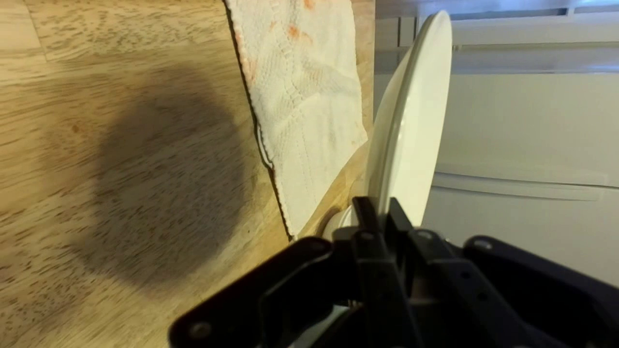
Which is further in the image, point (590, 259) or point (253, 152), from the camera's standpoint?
point (590, 259)

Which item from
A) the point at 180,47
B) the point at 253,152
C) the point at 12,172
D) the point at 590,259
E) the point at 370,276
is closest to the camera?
the point at 370,276

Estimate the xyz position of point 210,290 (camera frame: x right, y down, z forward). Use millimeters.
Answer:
(-91, 102, 318)

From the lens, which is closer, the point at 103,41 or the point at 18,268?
the point at 18,268

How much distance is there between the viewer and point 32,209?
7.17 inches

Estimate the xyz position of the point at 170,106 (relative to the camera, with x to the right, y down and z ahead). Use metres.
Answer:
(-0.100, -0.050, 0.252)

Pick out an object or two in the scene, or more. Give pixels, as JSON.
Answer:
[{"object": "plates", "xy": [420, 121]}]

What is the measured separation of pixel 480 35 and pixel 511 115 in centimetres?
92.2

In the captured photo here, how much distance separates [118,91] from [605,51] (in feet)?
7.36

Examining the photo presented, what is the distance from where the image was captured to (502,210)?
4.641ft

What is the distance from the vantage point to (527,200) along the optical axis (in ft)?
4.47

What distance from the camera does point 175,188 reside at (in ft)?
0.87

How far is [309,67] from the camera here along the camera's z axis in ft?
1.34

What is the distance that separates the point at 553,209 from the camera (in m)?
1.34

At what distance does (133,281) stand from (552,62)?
219.7 centimetres

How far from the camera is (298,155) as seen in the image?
16.62 inches

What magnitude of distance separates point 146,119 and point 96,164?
44mm

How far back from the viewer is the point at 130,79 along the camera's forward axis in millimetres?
221
